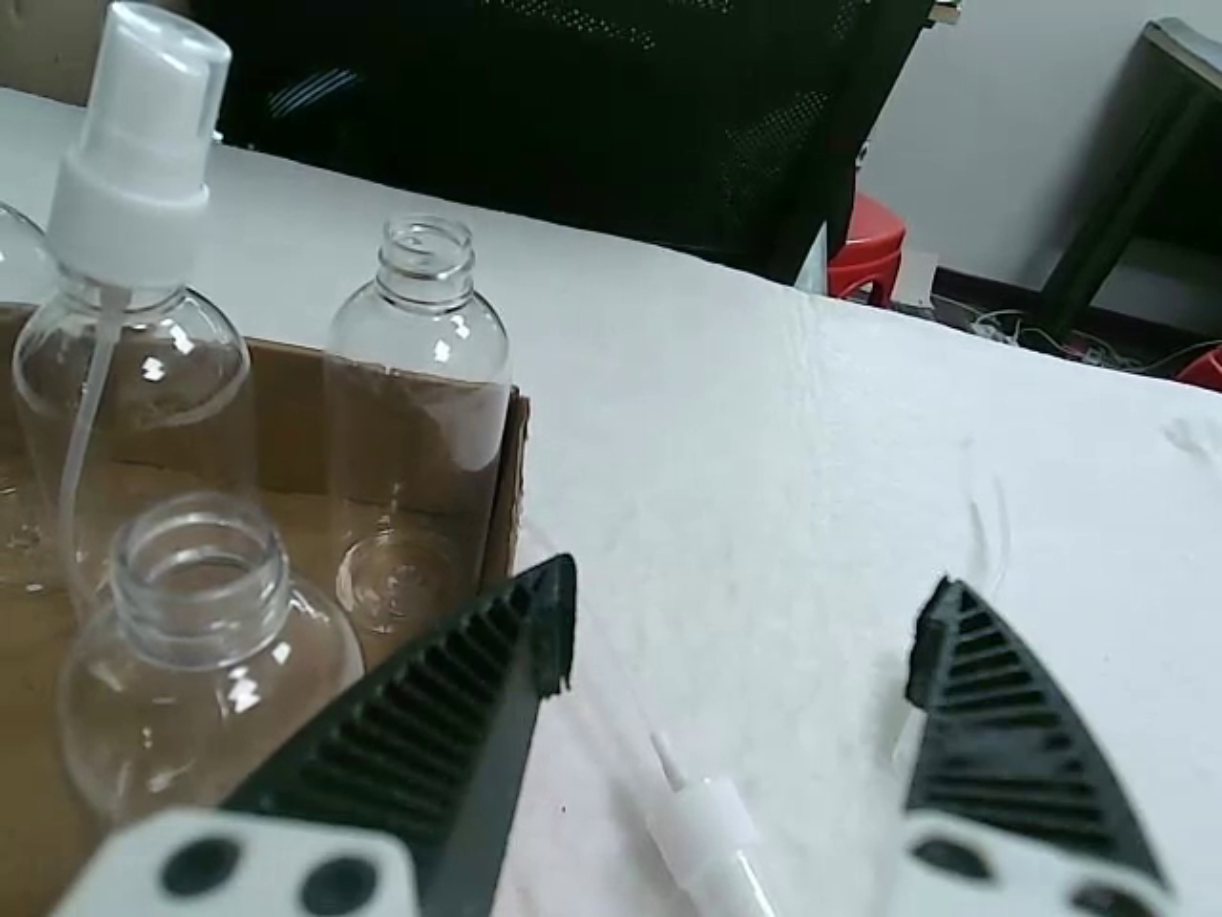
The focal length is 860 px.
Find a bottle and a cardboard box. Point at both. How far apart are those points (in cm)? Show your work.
Bottle: at (417, 344), depth ≈ 17.5 cm
Cardboard box: at (48, 831), depth ≈ 17.8 cm
Offset across the image ≈ 12.7 cm
Depth offset = 17.8 - 17.5 = 0.3 cm
Total distance = √(offset across the image² + depth offset²) = √(12.7² + 0.3²) = 12.7 cm
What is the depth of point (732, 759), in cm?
22.7
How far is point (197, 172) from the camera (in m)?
0.14
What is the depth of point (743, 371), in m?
0.36
